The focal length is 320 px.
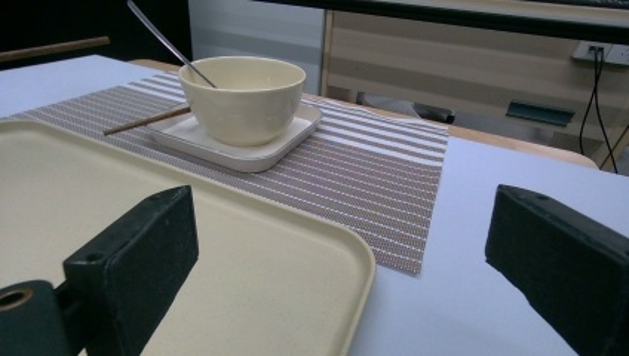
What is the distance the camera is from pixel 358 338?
16.3 cm

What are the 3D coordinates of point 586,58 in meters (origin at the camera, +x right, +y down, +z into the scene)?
(0.905, -0.394, 1.062)

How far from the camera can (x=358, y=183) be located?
11.16 inches

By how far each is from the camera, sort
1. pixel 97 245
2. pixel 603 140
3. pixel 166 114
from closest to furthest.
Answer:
pixel 97 245 < pixel 166 114 < pixel 603 140

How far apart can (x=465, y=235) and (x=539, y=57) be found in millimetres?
1217

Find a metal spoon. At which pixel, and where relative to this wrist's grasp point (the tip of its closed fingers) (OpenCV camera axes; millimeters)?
(165, 42), offset (-152, -137, 196)

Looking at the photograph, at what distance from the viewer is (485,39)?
3.827ft

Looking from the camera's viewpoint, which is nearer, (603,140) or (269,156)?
(269,156)

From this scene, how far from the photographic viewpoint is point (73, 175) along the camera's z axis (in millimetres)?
259

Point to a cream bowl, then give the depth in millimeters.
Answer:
[245, 95], 266 millimeters

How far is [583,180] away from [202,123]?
0.38 meters

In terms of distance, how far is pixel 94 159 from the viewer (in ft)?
0.93

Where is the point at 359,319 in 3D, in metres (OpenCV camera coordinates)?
(0.022, 0.069, 0.157)

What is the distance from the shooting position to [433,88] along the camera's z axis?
133.2 centimetres

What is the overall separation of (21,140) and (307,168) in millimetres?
273

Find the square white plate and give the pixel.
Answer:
(245, 152)

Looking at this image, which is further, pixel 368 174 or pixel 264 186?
pixel 368 174

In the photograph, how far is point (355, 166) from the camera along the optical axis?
0.31 m

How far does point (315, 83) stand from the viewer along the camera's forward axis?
151.9cm

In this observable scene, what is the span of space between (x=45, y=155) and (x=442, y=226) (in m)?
0.34
